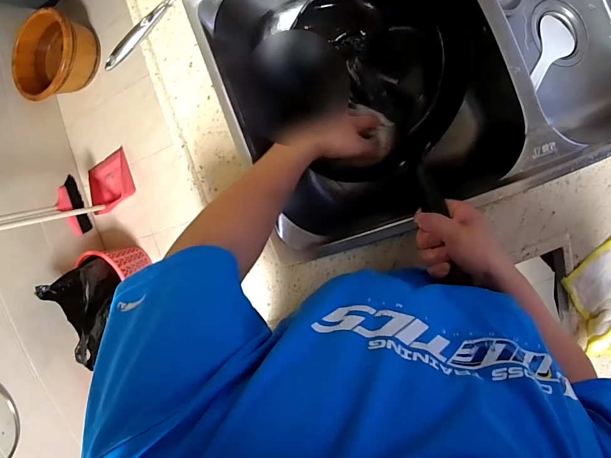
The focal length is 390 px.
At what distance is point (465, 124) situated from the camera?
1.752 feet

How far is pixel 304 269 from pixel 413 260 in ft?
0.45

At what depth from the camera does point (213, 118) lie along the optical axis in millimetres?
472

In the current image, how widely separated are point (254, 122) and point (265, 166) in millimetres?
161

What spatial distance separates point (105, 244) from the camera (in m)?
1.62

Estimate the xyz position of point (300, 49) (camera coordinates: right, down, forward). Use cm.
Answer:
(-0.2, -27.7, 55.6)

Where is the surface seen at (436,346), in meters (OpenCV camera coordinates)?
(0.096, 0.084, 0.257)

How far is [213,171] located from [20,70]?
1.46 m

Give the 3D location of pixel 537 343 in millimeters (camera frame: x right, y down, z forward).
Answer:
(191, 96, 264)

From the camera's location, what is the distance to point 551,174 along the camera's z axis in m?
0.39

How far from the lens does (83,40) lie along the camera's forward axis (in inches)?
47.49

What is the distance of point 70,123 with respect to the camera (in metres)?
1.52

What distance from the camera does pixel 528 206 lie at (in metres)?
0.41

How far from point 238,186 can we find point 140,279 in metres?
0.15

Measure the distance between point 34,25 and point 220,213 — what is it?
4.906 ft

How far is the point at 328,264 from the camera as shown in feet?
1.60

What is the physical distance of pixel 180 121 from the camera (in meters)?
0.48
